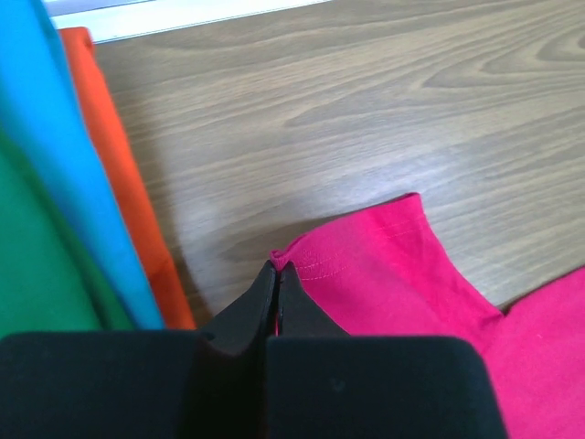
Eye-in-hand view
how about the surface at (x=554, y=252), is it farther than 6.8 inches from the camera Yes.
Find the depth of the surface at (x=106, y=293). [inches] 5.6
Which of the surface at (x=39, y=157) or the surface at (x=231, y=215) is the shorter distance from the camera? surface at (x=39, y=157)
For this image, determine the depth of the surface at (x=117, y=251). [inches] 5.9
